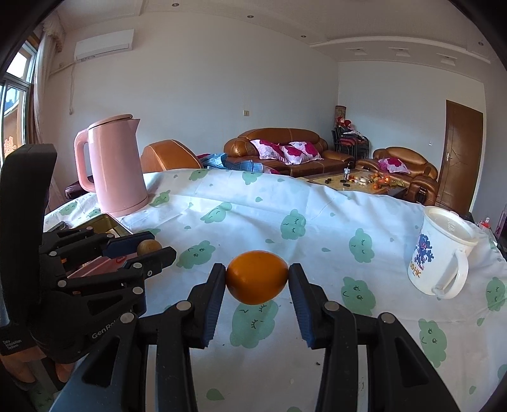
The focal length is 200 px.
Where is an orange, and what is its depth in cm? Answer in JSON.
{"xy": [256, 275], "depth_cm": 10.9}
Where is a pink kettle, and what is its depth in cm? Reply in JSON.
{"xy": [118, 185], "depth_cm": 35.1}
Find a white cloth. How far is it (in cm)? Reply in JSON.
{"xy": [265, 369], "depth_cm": 12.4}
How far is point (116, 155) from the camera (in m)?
0.326
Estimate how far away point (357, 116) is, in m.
3.455
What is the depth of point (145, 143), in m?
2.027
